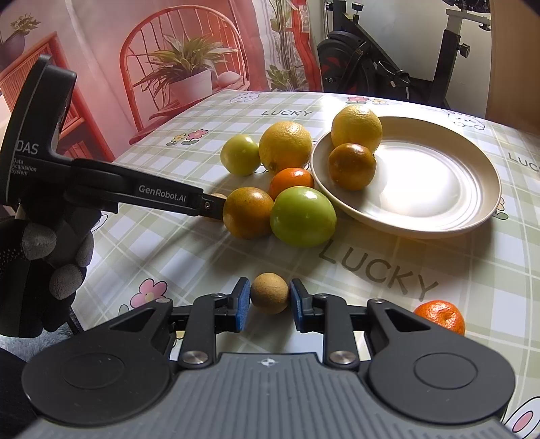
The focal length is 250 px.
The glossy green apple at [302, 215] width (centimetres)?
About 4.8 centimetres
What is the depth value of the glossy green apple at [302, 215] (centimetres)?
About 17.4 centimetres
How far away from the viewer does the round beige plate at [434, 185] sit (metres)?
About 0.206 metres
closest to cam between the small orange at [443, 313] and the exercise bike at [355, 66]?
The small orange
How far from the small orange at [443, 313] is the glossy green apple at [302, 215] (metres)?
About 0.112 metres
